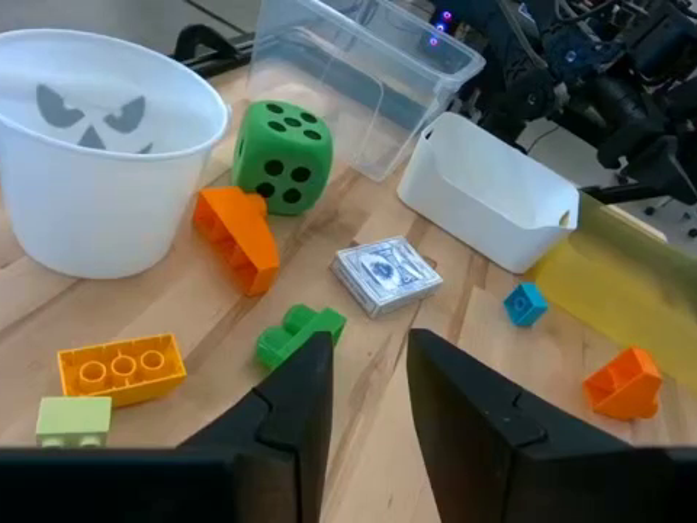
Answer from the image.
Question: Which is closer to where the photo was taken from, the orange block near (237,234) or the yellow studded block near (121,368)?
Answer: yellow studded block

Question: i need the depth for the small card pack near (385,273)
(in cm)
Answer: 42.4

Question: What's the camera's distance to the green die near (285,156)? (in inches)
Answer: 16.0

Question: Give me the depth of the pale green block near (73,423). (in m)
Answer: 0.223

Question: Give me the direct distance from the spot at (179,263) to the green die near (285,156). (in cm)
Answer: 12.9

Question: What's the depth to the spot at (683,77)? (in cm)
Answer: 55.4

